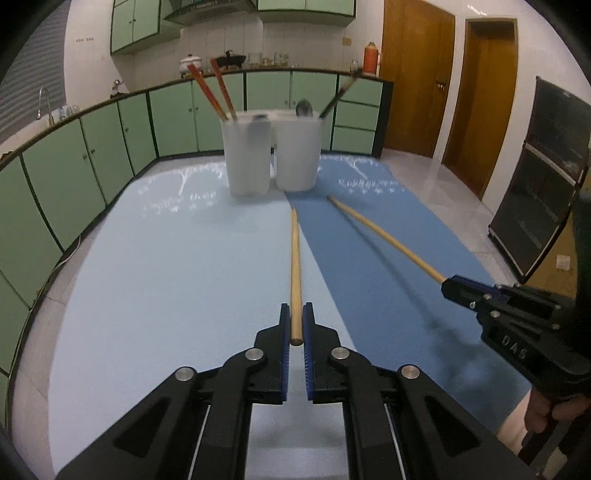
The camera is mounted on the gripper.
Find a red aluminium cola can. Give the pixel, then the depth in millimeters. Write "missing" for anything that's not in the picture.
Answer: missing
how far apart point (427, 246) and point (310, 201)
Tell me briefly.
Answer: The distance of point (427, 246) from point (310, 201) is about 186 mm.
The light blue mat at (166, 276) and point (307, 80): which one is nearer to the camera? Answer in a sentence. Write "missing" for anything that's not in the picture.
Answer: Depth-wise, of the light blue mat at (166, 276) and point (307, 80), the nearer is the light blue mat at (166, 276).
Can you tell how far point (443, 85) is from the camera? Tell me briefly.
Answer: Point (443, 85) sits 1634 mm from the camera.
